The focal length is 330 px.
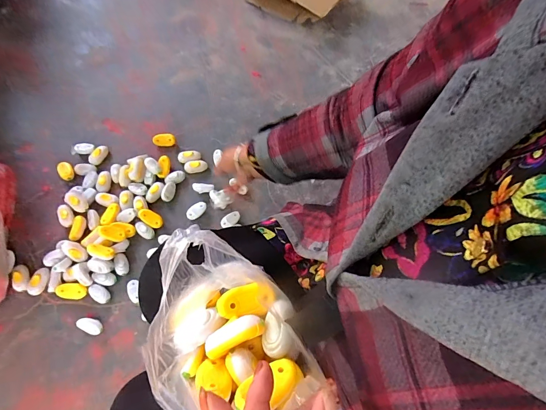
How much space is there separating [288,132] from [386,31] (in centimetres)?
97.5

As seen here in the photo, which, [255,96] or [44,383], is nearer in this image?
[44,383]

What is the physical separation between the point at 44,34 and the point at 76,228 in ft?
2.558

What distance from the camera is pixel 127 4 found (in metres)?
1.175

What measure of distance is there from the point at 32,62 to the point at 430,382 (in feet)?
4.443

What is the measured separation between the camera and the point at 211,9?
45.82 inches

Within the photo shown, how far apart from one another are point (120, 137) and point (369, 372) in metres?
0.912

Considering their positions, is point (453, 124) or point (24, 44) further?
point (24, 44)

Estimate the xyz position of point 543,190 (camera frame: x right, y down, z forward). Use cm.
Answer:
(11.3, -0.6, 13.4)

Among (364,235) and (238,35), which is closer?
(364,235)

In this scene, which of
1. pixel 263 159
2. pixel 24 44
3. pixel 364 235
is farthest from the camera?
pixel 24 44

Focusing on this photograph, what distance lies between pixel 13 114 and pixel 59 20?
1.494ft

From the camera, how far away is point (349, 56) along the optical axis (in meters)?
1.128

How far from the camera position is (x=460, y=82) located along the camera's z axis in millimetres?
165

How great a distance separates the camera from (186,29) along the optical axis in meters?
1.112

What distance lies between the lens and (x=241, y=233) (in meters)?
0.445

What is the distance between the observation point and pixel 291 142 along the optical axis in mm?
477

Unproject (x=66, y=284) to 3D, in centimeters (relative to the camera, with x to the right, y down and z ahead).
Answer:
(-46.1, 17.9, 72.8)

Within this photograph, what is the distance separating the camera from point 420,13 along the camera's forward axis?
1.257m

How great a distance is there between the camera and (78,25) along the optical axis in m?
1.147

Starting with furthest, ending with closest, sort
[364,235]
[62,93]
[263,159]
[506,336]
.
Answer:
[62,93] > [263,159] > [364,235] > [506,336]

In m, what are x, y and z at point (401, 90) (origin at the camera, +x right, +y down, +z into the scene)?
(0.094, -0.083, 0.238)

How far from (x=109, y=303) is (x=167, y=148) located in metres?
0.430
